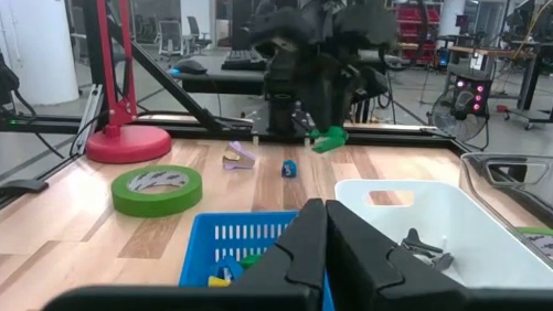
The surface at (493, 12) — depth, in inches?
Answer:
149.1
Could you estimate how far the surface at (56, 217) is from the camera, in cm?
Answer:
45.3
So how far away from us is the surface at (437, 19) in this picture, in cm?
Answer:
383.2
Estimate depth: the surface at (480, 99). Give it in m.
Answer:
3.214
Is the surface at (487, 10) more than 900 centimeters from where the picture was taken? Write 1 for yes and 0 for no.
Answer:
0
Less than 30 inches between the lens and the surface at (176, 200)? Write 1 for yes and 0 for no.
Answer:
1
